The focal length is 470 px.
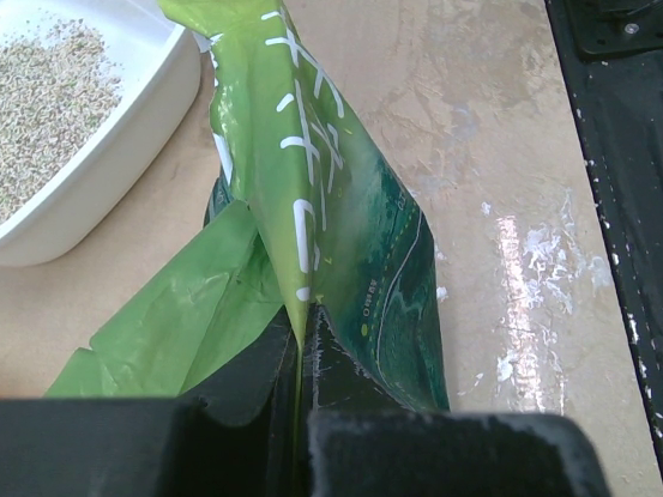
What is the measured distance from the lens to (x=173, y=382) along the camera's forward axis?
135 mm

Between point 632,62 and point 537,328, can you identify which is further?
point 632,62

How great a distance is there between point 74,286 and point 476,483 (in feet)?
1.264

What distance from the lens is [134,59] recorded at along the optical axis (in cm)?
43.7

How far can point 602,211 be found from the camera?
30.7 cm

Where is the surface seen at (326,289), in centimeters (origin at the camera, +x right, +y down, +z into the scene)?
(-0.1, 1.2, 14.5)

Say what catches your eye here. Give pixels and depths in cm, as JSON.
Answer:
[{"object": "litter box", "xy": [122, 150], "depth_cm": 33.1}]

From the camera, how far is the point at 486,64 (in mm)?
370

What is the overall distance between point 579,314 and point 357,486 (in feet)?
0.980

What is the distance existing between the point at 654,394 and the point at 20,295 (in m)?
0.438

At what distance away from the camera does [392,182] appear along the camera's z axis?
19.3 centimetres

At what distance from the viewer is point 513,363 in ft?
0.930

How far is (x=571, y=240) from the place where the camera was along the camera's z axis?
0.305 meters

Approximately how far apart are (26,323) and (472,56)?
407 mm

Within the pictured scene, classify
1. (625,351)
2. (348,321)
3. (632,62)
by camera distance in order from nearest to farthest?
(348,321)
(625,351)
(632,62)

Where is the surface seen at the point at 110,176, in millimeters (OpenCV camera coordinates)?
(-161, -52, 338)

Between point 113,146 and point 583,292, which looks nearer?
point 583,292

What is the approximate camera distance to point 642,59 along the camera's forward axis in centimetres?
33.9
